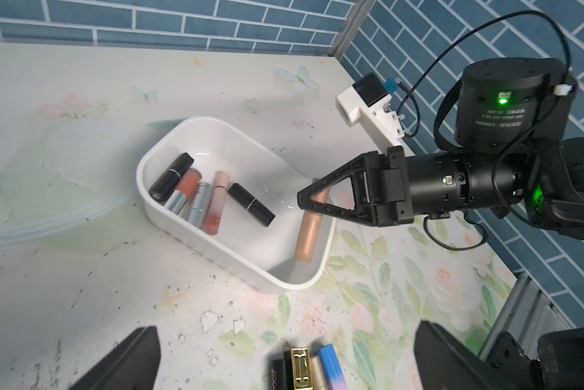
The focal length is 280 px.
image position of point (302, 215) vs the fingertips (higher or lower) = higher
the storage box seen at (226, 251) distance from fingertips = 9 inches
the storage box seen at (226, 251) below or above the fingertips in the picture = above
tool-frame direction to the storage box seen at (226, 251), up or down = down
